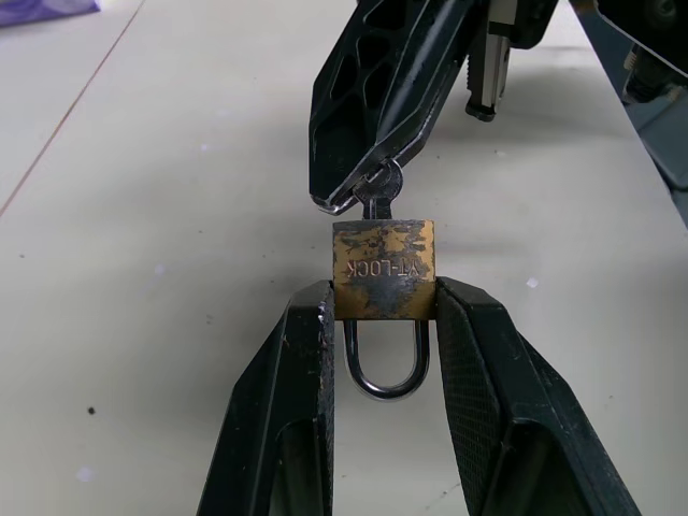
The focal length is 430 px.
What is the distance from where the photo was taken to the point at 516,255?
20.9 centimetres

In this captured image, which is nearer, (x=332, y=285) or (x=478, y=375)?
(x=478, y=375)

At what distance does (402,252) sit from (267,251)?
0.404 feet

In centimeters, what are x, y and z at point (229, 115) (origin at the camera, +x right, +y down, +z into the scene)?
(-7.4, -9.2, 27.1)

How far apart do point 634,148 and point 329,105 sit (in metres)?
0.26

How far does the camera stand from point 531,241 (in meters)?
0.21

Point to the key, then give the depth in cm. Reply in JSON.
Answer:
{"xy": [378, 198], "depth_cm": 10.7}

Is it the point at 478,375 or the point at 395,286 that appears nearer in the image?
the point at 478,375

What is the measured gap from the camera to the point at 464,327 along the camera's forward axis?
0.07 m

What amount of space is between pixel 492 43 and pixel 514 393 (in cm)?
10.2

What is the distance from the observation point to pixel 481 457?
2.60 inches

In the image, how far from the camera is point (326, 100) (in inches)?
3.59

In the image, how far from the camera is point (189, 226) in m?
0.22

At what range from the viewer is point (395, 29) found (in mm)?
87

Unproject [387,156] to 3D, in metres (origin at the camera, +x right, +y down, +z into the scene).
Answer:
(0.010, -0.023, 0.095)

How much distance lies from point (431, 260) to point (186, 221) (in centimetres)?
16.0

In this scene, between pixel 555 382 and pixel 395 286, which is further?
pixel 395 286

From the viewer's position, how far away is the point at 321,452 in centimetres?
6.1

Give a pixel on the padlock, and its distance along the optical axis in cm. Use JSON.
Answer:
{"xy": [383, 269], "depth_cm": 9.5}
